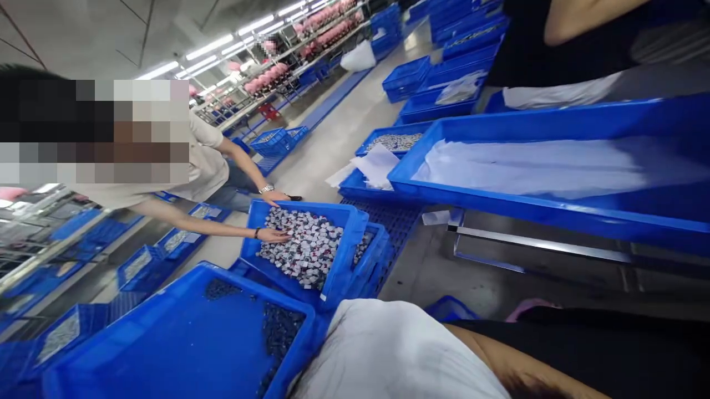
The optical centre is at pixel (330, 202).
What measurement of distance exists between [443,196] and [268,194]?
673 mm

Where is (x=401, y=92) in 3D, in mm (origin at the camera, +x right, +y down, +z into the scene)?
(862, -1765, 2123)

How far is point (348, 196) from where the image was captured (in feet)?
4.427

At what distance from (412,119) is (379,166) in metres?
1.024

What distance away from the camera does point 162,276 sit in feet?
7.139

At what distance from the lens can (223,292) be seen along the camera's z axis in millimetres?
708

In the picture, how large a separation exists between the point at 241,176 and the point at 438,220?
4.284ft

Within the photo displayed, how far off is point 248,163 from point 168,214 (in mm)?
381

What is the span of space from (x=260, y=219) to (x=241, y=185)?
1.197ft

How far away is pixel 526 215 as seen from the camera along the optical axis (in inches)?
17.38

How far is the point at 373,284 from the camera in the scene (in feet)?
2.905

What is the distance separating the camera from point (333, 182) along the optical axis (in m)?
1.760

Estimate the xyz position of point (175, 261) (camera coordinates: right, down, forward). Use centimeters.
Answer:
(-199.6, 101.7, 225.3)

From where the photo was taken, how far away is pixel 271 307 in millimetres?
573

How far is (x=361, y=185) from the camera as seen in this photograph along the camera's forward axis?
1241 millimetres

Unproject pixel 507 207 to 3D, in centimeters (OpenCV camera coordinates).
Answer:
(45.9, 1.8, 45.4)

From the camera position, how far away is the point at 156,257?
220.0cm

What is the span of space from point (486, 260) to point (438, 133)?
766 mm
